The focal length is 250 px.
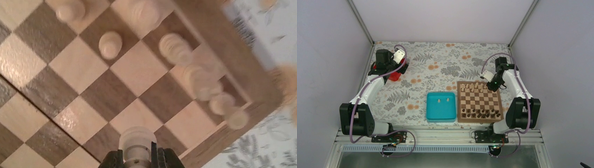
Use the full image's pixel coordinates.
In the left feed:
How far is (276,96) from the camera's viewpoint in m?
0.198

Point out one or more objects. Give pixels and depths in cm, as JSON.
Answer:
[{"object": "pale pawn", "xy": [136, 156], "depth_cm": 9.2}]

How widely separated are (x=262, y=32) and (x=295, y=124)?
97 mm

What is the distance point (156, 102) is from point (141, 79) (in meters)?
0.022

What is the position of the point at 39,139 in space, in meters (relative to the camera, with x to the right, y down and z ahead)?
(-0.083, 0.042, 0.186)

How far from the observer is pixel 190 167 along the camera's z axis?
0.692 ft

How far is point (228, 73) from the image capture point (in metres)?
0.187

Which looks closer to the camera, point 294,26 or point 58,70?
point 58,70

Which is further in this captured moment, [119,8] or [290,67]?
[290,67]

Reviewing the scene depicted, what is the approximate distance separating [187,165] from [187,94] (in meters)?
0.063

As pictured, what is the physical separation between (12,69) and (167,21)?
0.111m

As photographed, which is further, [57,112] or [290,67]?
[290,67]

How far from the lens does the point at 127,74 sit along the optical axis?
178 millimetres

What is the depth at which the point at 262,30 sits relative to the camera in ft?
0.672

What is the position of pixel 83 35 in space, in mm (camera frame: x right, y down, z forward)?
(-44, -33, 165)

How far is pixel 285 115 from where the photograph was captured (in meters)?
0.235

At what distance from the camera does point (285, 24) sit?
205mm

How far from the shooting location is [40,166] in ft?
0.637
